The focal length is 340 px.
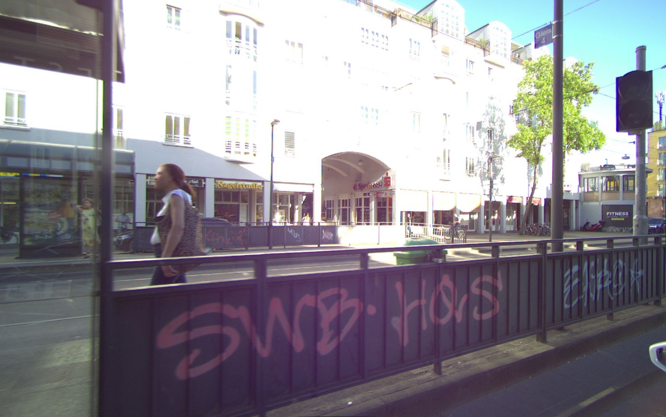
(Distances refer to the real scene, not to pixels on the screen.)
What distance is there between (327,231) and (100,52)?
12.3 metres

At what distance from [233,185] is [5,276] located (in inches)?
604

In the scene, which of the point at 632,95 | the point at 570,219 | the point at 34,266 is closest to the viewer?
the point at 632,95

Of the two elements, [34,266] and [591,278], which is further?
[34,266]

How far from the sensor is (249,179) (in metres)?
20.0

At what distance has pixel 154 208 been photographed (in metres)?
2.72

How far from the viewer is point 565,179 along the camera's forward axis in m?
38.4

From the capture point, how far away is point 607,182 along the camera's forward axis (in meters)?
37.8

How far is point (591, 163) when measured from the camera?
42504 millimetres

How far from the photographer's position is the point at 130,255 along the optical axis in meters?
8.82

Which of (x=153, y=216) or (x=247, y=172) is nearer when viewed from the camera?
(x=153, y=216)

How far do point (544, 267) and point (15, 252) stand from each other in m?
12.1

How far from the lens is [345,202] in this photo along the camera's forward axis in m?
32.6

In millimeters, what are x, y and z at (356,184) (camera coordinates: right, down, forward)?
(1818, -2236, 29870)

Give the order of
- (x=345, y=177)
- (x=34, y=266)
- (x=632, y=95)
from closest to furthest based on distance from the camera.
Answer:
(x=632, y=95) < (x=34, y=266) < (x=345, y=177)

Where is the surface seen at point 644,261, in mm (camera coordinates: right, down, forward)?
(4191, 656, 4637)

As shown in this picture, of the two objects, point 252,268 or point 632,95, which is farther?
point 252,268

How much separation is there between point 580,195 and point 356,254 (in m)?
39.7

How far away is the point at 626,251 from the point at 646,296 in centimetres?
79

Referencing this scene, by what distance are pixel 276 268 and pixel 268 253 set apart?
56.4 inches

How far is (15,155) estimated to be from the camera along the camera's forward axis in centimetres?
812

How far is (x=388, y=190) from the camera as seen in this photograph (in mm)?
25769

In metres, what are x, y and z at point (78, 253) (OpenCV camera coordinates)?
(-6.84, 1.10, 9.11)
